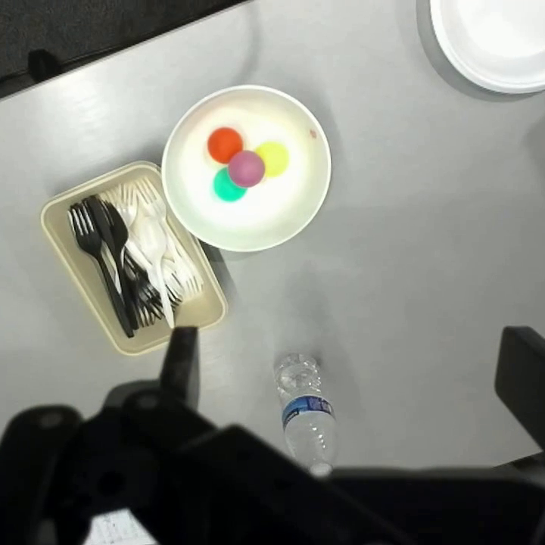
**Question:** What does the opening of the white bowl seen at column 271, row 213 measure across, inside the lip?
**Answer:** 166 millimetres

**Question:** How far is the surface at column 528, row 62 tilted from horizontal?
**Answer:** 33°

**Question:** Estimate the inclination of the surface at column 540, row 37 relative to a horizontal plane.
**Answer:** 5°

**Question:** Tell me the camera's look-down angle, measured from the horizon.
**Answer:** 64°

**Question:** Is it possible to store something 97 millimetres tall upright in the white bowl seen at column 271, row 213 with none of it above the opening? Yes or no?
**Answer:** no

